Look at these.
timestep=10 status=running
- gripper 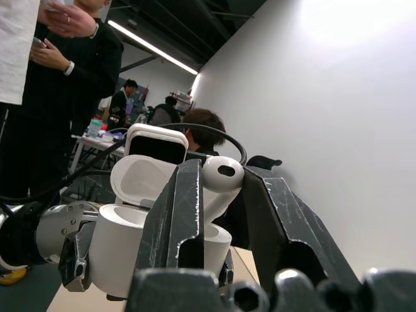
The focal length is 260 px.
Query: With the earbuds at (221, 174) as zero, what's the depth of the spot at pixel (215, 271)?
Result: Approx. 0.025 m.
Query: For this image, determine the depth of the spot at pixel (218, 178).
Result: Approx. 0.100 m.
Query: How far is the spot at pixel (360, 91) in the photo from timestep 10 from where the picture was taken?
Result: Approx. 1.074 m.
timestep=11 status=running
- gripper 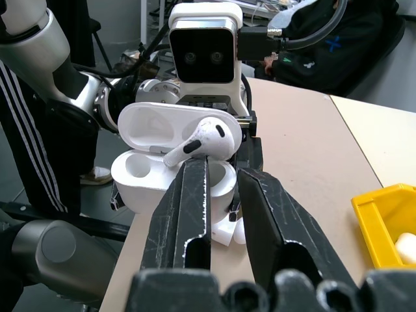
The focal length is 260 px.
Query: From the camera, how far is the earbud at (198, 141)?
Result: Approx. 0.108 m.
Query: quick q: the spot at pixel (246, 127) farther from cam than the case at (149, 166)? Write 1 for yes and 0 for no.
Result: 1
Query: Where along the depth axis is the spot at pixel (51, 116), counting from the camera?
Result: Approx. 0.295 m.
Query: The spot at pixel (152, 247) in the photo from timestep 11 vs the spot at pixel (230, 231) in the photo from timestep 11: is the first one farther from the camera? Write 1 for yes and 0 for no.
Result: 0
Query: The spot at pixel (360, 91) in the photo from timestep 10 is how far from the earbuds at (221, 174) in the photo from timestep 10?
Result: Approx. 1.201 m.
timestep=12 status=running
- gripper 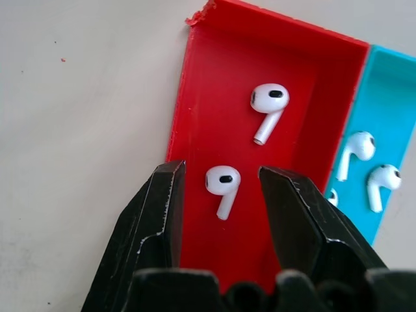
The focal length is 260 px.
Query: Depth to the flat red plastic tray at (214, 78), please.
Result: Approx. 0.128 m.
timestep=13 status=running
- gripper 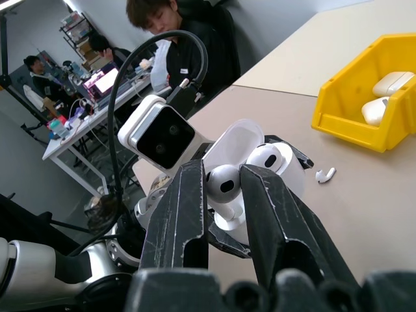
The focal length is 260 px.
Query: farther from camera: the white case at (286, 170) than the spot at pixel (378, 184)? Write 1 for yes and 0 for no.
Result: 0
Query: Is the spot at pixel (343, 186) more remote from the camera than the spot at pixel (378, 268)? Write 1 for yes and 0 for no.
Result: 1
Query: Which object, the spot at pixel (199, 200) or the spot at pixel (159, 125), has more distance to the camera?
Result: The spot at pixel (159, 125).
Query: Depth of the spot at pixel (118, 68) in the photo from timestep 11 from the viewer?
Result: Approx. 0.290 m.
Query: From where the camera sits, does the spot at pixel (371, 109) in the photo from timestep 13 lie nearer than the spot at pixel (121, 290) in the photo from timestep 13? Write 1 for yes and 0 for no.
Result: 0
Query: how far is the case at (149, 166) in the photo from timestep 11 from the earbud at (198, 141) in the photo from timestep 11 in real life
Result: Approx. 0.027 m.
